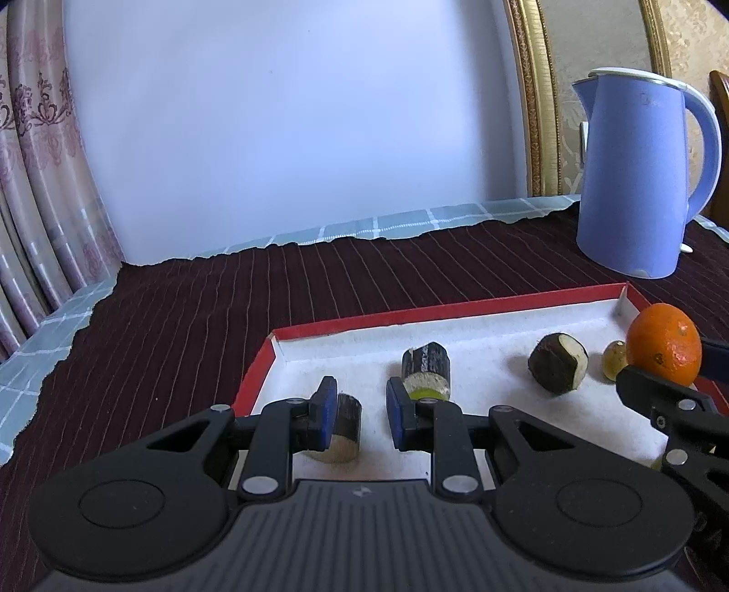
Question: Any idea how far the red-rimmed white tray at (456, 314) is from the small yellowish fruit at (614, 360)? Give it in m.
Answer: 0.127

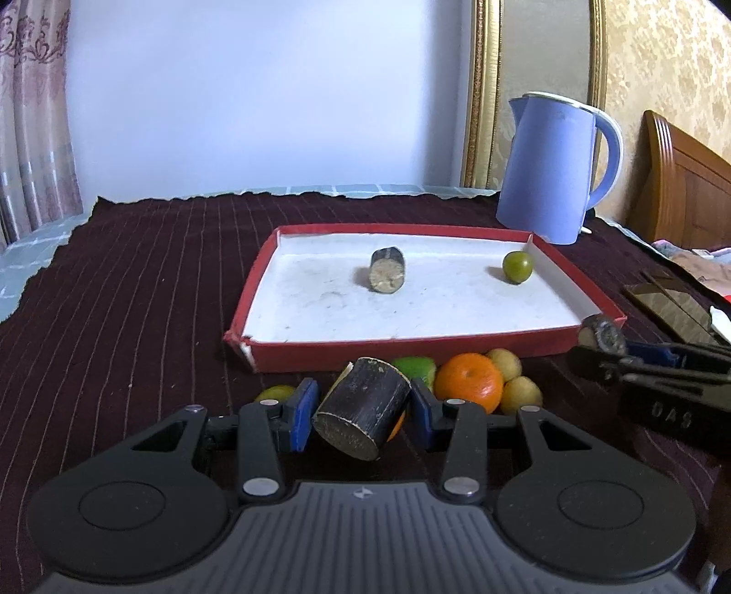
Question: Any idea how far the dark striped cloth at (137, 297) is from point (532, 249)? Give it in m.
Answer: 0.455

